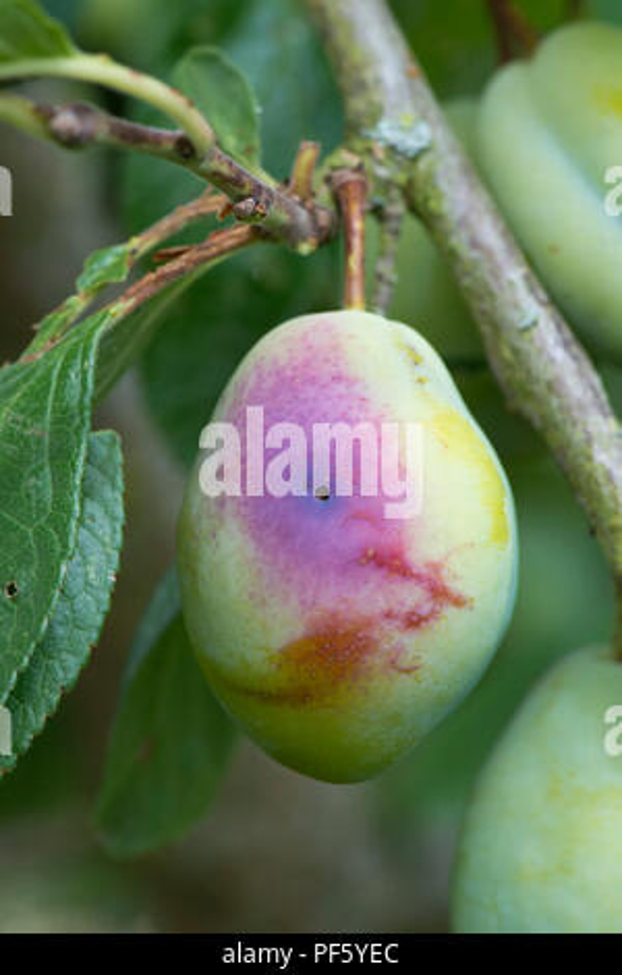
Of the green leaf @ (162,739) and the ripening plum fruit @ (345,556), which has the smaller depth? the ripening plum fruit
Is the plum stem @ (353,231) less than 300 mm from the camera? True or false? True
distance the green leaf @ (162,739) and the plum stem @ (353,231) Approximately 8.0 cm.
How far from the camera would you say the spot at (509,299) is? 22.7 cm or so.
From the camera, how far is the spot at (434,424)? Its depth is about 19.9 cm.
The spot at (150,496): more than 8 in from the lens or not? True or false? True
